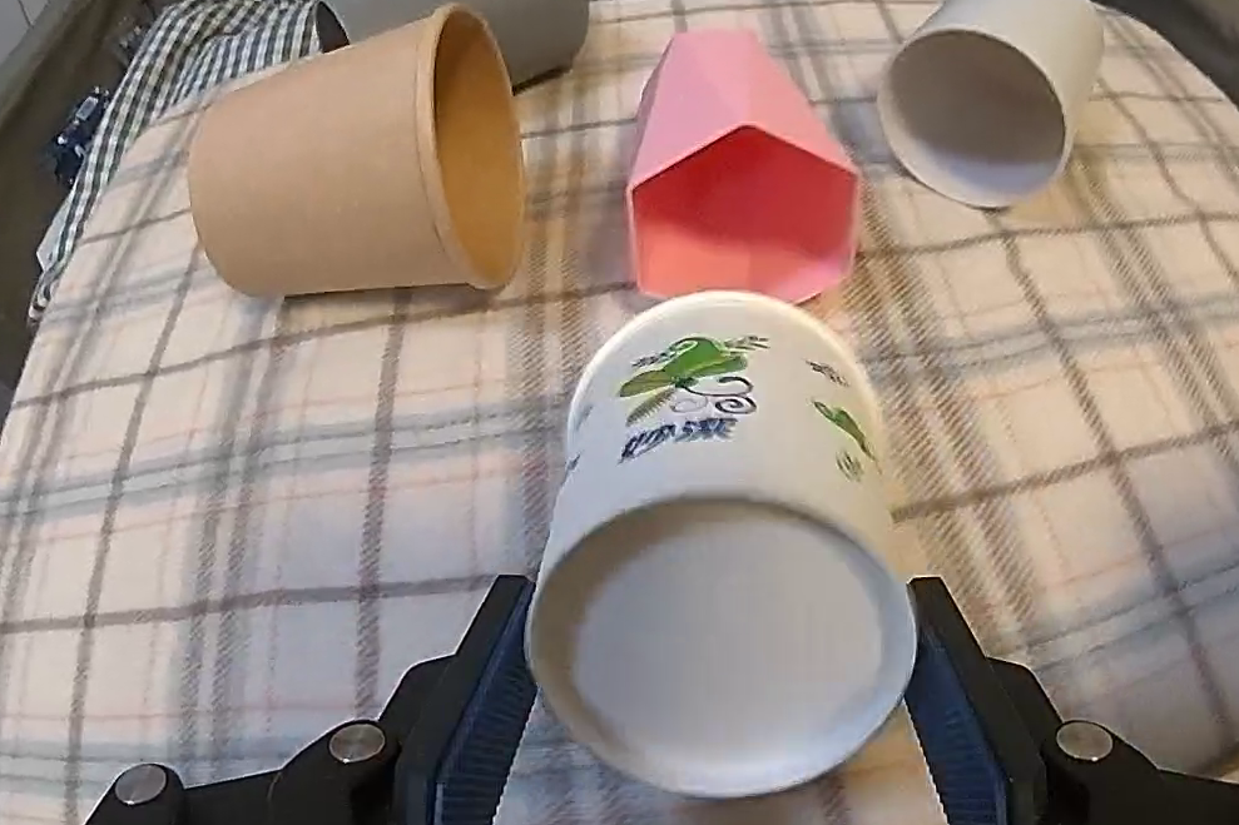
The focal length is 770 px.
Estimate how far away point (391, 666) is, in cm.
16.7
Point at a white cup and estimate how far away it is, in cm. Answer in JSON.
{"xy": [996, 80], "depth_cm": 24.2}
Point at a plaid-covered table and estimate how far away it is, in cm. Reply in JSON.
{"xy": [1059, 393], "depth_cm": 21.6}
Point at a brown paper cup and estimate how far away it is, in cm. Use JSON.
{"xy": [357, 168], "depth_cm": 18.0}
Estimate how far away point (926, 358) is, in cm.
22.3
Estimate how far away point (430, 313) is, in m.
0.232
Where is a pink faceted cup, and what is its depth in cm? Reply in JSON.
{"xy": [746, 180], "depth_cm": 23.6}
